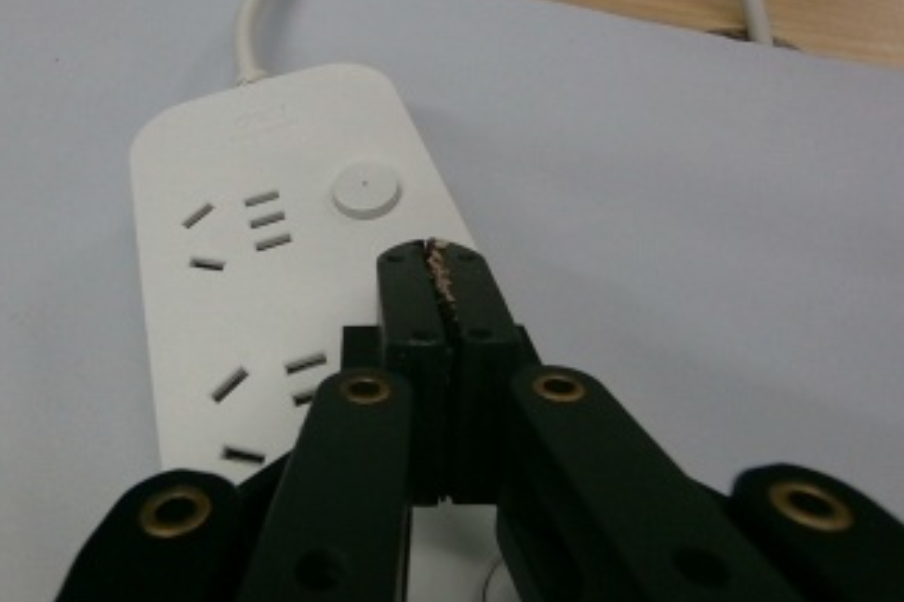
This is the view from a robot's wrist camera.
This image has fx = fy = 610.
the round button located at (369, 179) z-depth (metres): 0.13
